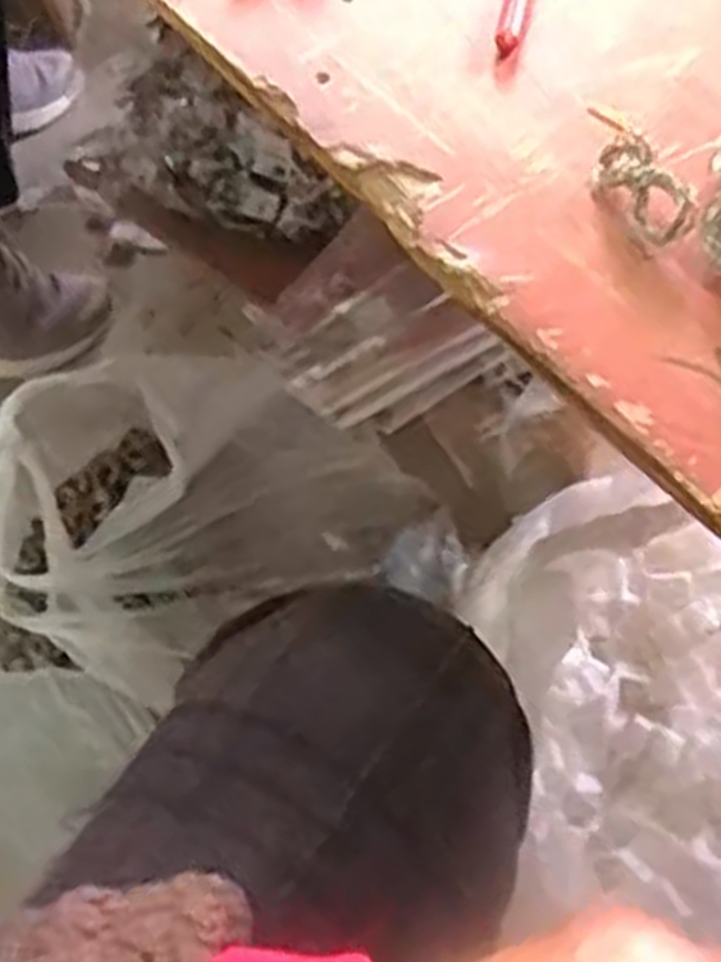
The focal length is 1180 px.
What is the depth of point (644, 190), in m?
0.37
